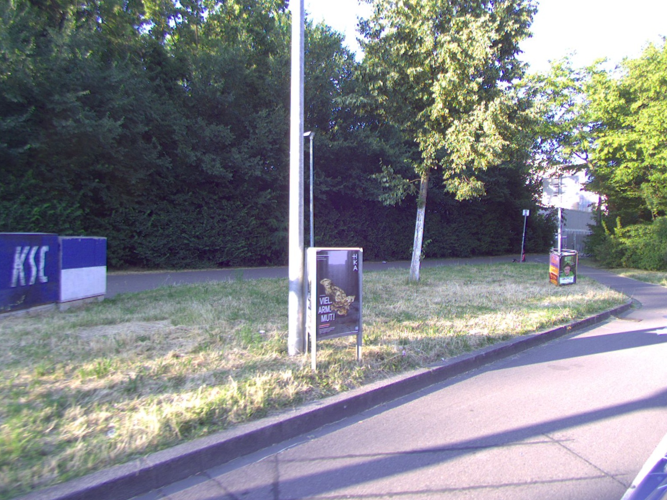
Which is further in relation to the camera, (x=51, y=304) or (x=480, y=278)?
(x=480, y=278)

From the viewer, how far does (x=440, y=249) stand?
26.7 metres

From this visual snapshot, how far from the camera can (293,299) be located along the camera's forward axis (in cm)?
491

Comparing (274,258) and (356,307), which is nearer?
(356,307)

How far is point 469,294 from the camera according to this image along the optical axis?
10016 millimetres

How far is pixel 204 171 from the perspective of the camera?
53.3 feet

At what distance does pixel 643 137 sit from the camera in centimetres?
2132

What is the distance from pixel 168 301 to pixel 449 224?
21.8 metres

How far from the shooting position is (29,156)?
46.5ft

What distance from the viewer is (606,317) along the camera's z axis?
346 inches

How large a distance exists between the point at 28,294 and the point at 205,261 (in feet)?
33.9

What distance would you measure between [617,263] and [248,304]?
822 inches

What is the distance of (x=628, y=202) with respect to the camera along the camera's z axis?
2435cm

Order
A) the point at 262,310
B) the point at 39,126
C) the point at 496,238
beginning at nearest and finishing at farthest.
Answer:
the point at 262,310
the point at 39,126
the point at 496,238

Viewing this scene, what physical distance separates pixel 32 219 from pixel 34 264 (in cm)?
741

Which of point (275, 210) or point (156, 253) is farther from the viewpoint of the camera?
point (275, 210)

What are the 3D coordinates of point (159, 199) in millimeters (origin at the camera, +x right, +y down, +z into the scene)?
(-7586, -2140, 18669)

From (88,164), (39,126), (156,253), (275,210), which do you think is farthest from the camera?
(275,210)

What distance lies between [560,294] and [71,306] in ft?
34.0

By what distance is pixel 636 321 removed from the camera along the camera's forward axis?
8.28m

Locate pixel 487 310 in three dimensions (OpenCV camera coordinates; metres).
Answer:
(2.81, 1.05, 7.88)

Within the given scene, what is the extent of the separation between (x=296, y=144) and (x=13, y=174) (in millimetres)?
11866

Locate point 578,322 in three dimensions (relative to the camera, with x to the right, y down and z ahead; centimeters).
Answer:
(435, 124, 773)
